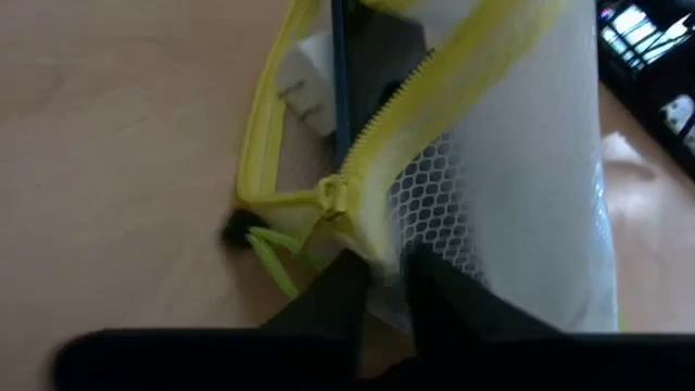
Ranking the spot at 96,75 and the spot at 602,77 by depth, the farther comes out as the spot at 602,77.
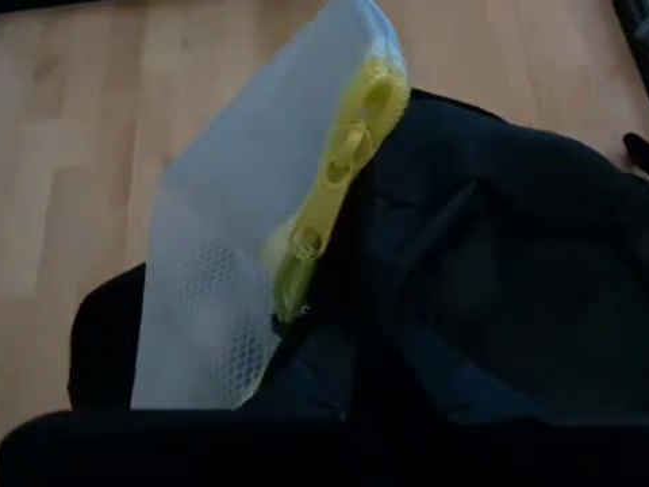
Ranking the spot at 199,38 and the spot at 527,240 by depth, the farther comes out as the spot at 199,38.
